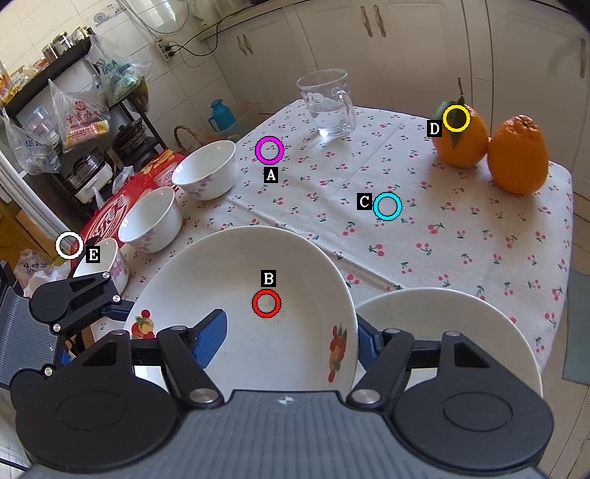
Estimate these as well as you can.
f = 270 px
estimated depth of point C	29.0 centimeters
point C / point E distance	108.3 centimeters
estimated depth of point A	44.8 centimeters
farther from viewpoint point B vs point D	Point D
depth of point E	82.0 centimeters
